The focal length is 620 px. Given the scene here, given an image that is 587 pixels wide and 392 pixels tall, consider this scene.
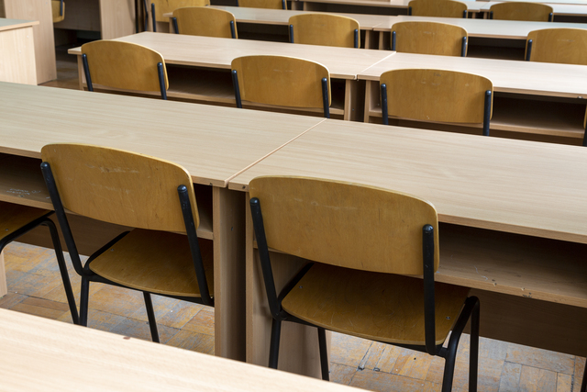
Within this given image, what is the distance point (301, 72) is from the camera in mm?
2682

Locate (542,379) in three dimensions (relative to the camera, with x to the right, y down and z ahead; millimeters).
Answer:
(841, 620, 2080)

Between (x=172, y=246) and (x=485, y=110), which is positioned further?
(x=485, y=110)

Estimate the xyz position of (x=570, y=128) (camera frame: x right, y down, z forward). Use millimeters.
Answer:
(1219, -295, 2715)

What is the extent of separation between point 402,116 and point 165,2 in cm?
410

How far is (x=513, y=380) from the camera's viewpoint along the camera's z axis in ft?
6.81

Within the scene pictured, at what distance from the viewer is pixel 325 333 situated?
6.12ft

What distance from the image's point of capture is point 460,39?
3.84 meters

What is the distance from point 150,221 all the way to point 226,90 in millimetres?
1927

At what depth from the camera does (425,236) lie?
1211mm

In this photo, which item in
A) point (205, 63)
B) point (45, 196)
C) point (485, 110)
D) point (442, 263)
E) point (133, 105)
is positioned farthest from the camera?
point (205, 63)

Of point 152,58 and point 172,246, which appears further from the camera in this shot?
point 152,58

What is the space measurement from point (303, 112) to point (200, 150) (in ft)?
5.22

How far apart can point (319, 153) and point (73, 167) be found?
2.01 feet

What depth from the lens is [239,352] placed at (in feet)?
5.61

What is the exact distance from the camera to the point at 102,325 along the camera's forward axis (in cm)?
233

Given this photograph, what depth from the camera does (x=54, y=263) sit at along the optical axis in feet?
9.12

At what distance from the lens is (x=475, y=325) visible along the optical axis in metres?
1.61

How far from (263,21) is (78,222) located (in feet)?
8.58

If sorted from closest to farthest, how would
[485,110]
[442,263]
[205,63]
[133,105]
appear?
1. [442,263]
2. [133,105]
3. [485,110]
4. [205,63]

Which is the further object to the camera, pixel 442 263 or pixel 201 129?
pixel 201 129

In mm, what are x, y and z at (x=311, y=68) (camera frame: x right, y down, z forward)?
(77, -551, 2662)

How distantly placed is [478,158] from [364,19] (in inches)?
131
